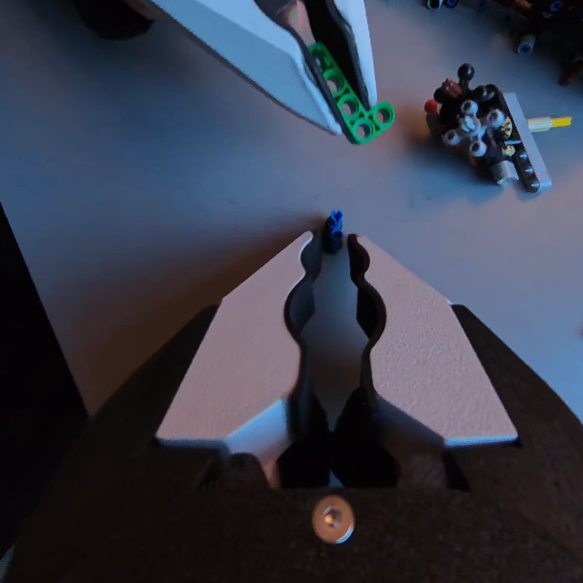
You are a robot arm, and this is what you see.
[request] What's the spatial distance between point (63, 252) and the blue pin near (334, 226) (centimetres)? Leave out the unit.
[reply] 10.5
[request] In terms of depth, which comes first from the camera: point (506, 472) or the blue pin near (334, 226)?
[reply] point (506, 472)
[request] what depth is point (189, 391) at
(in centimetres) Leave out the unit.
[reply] 7.7
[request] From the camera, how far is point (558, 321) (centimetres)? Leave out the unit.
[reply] 14.6
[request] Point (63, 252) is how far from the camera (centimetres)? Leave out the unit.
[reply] 15.1
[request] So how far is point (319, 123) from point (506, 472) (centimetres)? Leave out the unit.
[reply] 9.8
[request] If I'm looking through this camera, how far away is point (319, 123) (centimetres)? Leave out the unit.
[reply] 10.5
